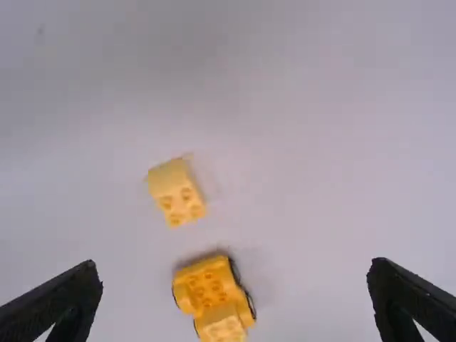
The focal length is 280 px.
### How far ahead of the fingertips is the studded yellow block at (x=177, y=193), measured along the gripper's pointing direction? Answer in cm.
10.9 cm

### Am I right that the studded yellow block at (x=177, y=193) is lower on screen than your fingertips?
no

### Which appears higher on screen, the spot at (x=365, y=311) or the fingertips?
the fingertips

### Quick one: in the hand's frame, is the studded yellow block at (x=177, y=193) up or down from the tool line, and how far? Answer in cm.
down 3.1 cm

